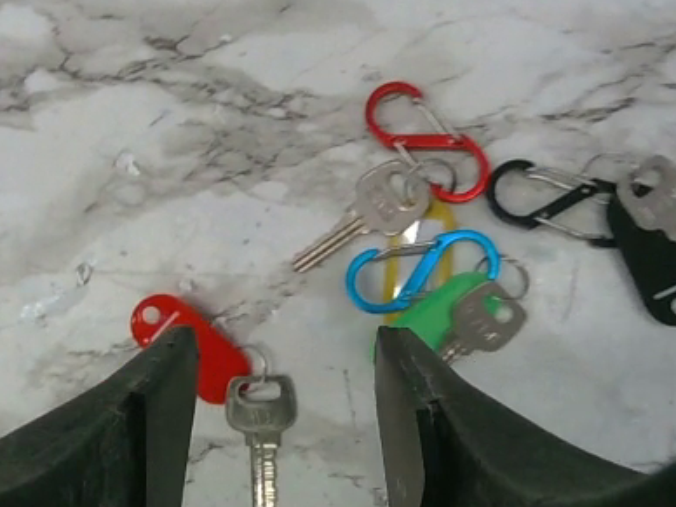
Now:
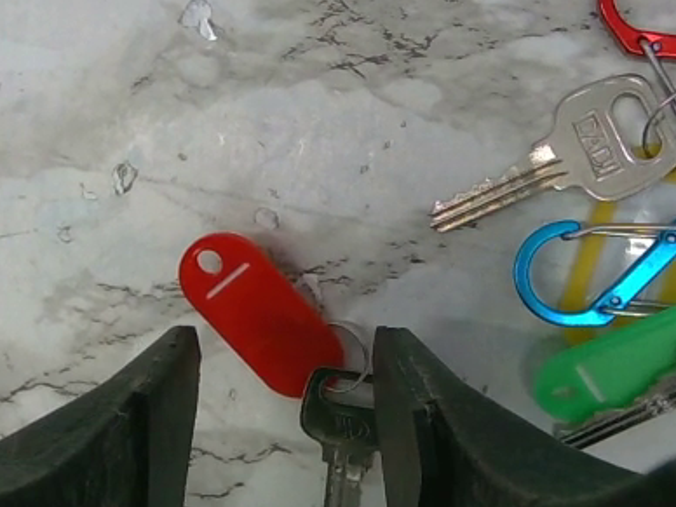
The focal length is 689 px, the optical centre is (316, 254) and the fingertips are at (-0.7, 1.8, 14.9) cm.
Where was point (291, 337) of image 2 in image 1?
[212, 360]
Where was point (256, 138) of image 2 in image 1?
[174, 233]
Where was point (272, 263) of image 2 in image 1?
[195, 312]
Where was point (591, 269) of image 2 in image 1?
[394, 278]
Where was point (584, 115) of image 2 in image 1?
[372, 187]
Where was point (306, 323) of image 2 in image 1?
[222, 349]
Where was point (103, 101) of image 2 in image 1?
[64, 224]
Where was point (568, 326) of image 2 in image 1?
[385, 313]
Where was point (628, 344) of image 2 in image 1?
[420, 316]
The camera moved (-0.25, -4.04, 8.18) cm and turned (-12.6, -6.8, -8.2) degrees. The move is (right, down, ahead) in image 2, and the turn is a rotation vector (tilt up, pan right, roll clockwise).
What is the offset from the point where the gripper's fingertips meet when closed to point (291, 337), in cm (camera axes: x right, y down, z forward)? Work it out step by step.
In image 1: (212, 360)
Lens distortion: small
With the camera's turn undone = (212, 360) rotated by (12.6, 6.8, 8.2) degrees = (292, 198)
Shift in y = 198 - 337 = -139 px
Pixels from centre = 198 - 254 = -56 px
Depth = (focal length * move down - pixels from centre * move ahead) / shift = (689 * (-4.04) - (-56) * 8.18) / (-139) = (-2783.56 - (-458.08)) / (-139) = -2325.48 / (-139) = 16.7 cm
Right of the camera = (x - centre x) * depth / focal length = (291 - 316) * 16.7 / 689 = -0.6 cm
Down from the camera = (y - centre y) * depth / focal length = (337 - 254) * 16.7 / 689 = 2.0 cm
From the fingertips = (right, down, depth) - fingertips = (-0.6, 2.0, 16.7) - (-0.7, 1.8, 14.9) = (0.1, 0.2, 1.8) cm
Between the fingers? maybe
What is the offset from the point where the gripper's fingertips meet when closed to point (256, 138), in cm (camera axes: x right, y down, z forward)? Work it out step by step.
In image 1: (174, 233)
Lens distortion: small
With the camera's turn undone = (174, 233) rotated by (12.6, 6.8, 8.2) degrees = (270, 65)
Shift in y = 65 - 138 = -73 px
Pixels from centre = 65 - 254 = -189 px
Depth = (focal length * move down - pixels from centre * move ahead) / shift = (689 * (-4.04) - (-189) * 8.18) / (-73) = (-2783.56 - (-1546.02)) / (-73) = -1237.54 / (-73) = 17.0 cm
Right of the camera = (x - centre x) * depth / focal length = (256 - 316) * 17.0 / 689 = -1.5 cm
Down from the camera = (y - centre y) * depth / focal length = (138 - 254) * 17.0 / 689 = -2.9 cm
From the fingertips = (right, down, depth) - fingertips = (-1.5, -2.9, 17.0) - (-0.7, 1.8, 14.9) = (-0.8, -4.7, 2.1) cm
Between the fingers? no
